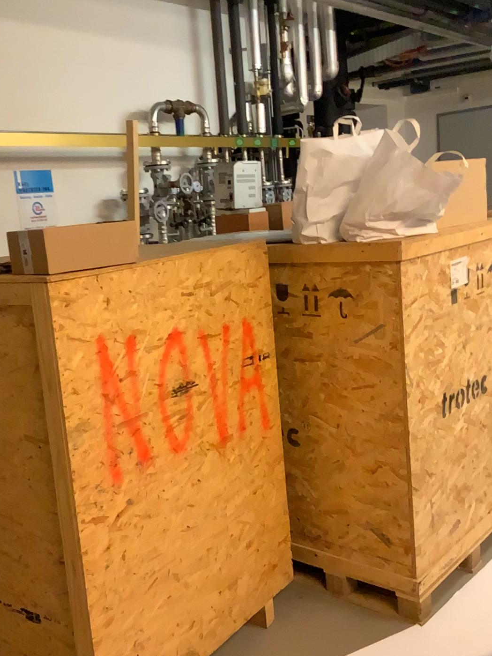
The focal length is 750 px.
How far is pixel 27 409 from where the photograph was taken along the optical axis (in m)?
2.04

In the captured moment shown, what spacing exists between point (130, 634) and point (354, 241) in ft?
4.82

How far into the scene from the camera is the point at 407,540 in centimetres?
272

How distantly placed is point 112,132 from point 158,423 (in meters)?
2.51

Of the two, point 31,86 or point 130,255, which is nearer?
point 130,255

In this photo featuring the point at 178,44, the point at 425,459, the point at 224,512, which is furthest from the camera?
the point at 178,44

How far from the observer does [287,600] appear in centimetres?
292

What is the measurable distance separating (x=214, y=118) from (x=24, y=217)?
155cm

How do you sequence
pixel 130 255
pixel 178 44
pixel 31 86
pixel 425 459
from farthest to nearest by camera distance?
pixel 178 44 → pixel 31 86 → pixel 425 459 → pixel 130 255

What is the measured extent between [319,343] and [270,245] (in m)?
0.41

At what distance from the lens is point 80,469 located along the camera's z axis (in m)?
1.97

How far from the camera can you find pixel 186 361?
234 centimetres

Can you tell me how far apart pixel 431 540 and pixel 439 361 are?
26.6 inches

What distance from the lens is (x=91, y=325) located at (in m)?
1.96

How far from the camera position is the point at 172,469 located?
2296 millimetres

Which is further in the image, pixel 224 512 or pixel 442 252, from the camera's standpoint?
pixel 442 252

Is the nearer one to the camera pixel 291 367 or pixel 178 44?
pixel 291 367

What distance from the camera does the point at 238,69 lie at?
15.9ft

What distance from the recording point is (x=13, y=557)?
2214 millimetres

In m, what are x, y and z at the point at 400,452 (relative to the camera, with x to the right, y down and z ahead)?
(0.54, 0.44, 2.67)

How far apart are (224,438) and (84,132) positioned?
7.45 feet

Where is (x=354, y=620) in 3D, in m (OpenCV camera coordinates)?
(0.39, 1.06, 2.74)

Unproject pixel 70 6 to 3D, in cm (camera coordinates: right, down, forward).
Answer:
(-96, -177, 404)
